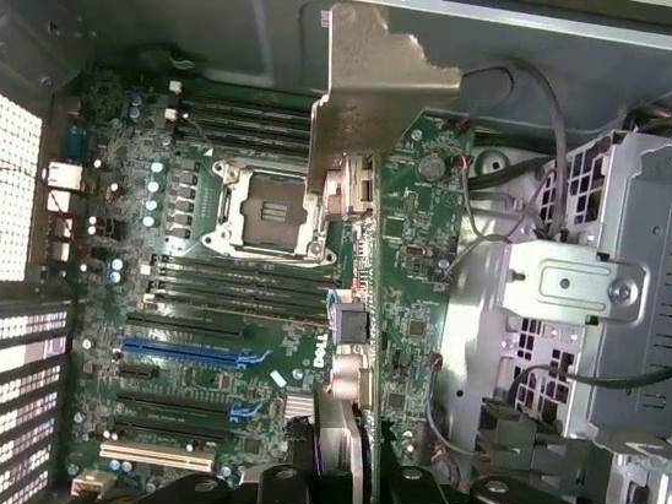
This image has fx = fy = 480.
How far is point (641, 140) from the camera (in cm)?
29.4
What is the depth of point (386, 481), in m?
0.11
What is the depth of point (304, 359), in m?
0.38
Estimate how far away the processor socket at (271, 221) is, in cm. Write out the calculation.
True size ≈ 7.2 cm
Edges: (267, 259), (278, 165)
Size in pixels = sqrt((278 - 267)^2 + (259 - 165)^2) = 95 px
Depth = focal length * true size / size in pixels = 480 * 7.2 / 95 = 36.4 cm
